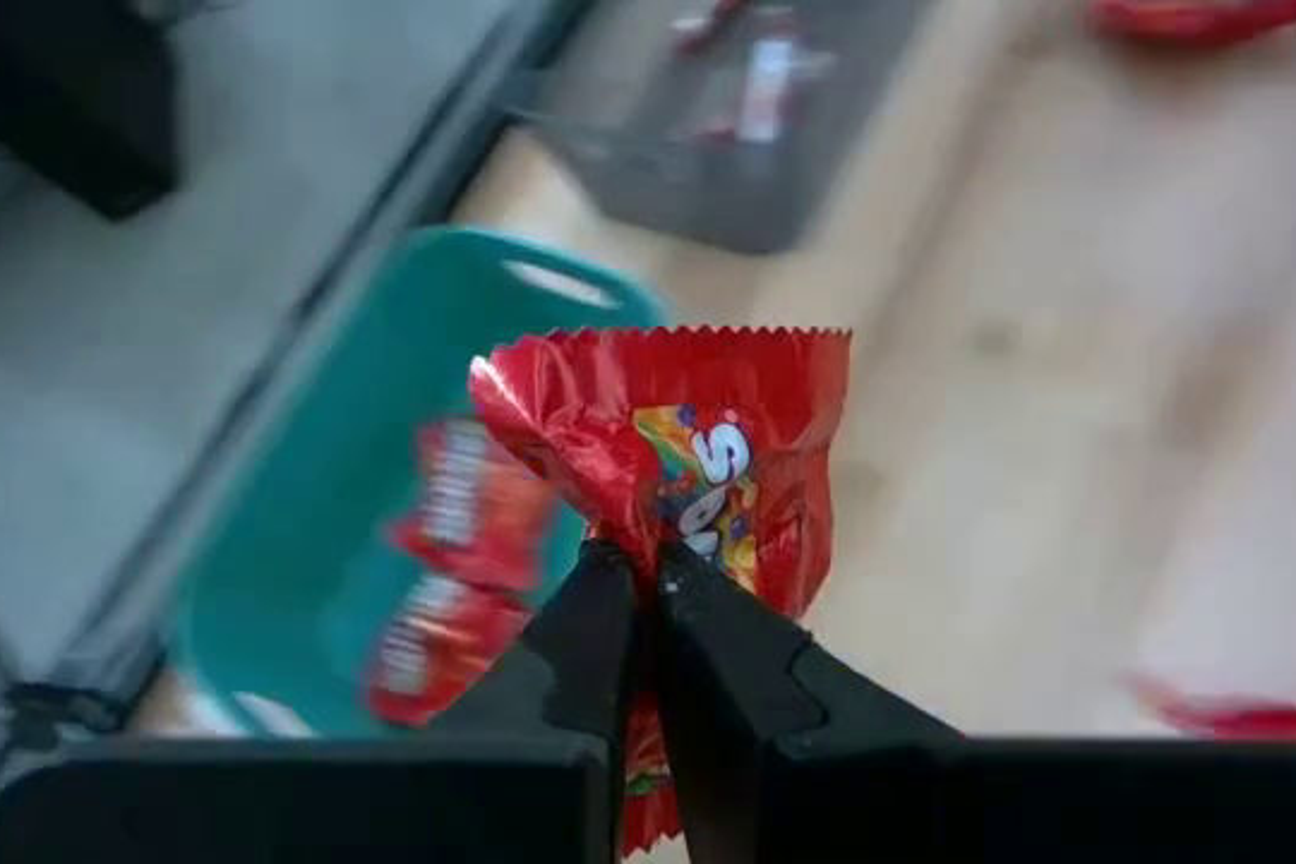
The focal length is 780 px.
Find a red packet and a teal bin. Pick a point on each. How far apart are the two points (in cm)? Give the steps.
Red packet: pixel (474, 531), depth ≈ 33.2 cm
Teal bin: pixel (298, 577), depth ≈ 34.8 cm
Gap across the image ≈ 8.4 cm
Depth gap = 34.8 - 33.2 = 1.6 cm
Straight-line distance = sqrt(gap across the image^2 + depth gap^2) = sqrt(8.4^2 + 1.6^2) = 8.6 cm
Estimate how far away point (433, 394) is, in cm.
37.0
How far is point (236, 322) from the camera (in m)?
1.860
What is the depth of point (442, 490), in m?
0.341
